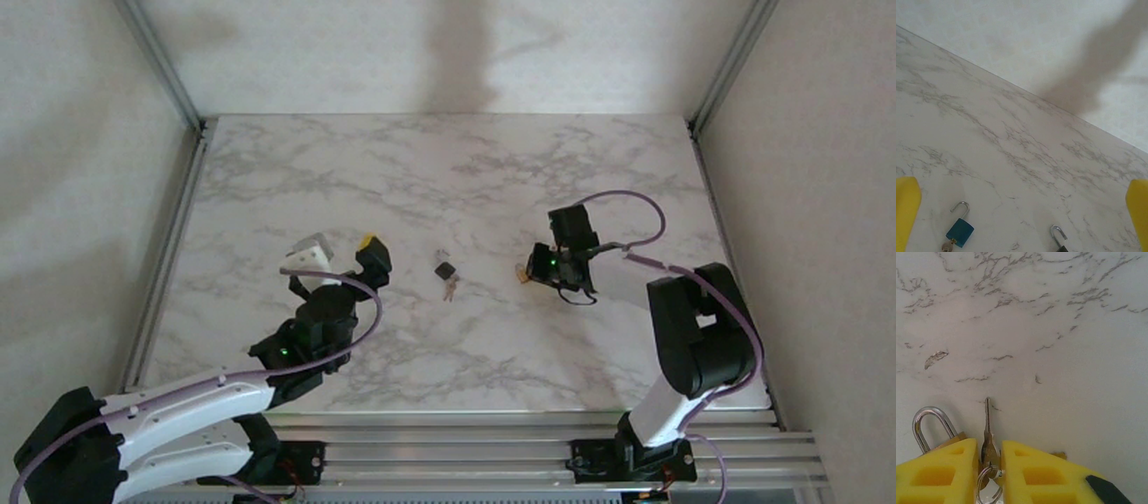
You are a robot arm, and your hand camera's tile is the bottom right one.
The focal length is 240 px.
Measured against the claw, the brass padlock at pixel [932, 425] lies left.
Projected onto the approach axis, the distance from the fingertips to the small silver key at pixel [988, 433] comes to 11 millimeters.
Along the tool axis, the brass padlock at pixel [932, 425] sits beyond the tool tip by 23 millimeters.
